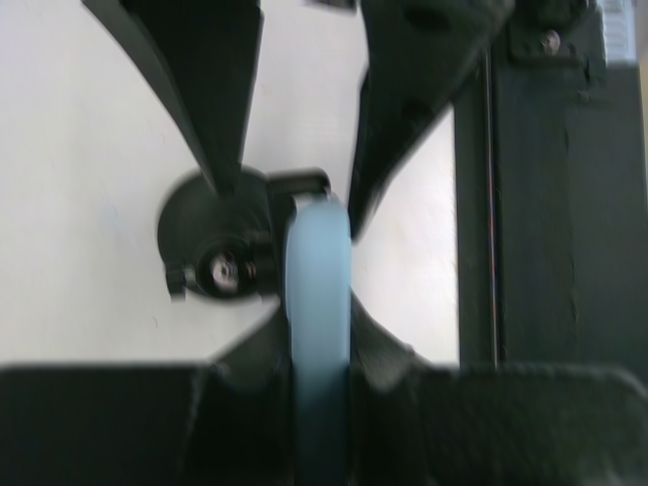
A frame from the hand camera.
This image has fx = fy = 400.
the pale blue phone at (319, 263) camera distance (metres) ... 0.085
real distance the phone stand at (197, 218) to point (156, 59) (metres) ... 0.219
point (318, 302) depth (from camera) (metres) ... 0.084
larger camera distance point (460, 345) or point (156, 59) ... point (460, 345)
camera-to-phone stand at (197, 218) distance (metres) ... 0.315
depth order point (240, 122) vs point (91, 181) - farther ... point (91, 181)
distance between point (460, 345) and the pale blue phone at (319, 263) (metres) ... 0.295
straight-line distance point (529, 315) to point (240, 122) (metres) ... 0.298
